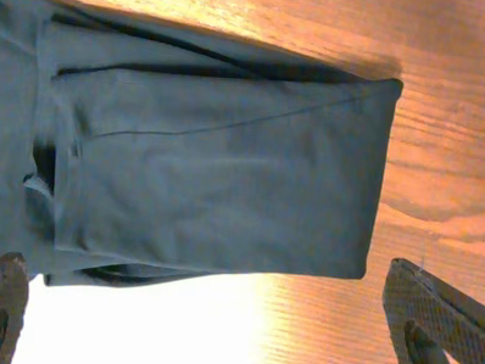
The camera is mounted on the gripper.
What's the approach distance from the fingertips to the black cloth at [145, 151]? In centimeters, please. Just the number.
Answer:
17.3
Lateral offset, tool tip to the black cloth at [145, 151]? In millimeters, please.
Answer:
left by 43
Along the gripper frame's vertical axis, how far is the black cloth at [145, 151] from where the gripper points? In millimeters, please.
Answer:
down by 47
